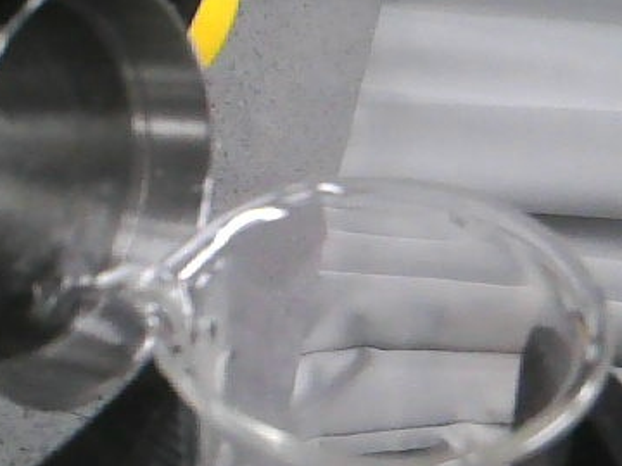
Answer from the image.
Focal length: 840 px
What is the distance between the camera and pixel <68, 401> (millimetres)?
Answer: 99
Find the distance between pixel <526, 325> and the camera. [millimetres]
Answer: 108
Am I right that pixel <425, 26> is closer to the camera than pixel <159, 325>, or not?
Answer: no
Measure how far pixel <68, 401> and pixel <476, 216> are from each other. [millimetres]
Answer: 52
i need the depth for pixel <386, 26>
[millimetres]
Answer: 716
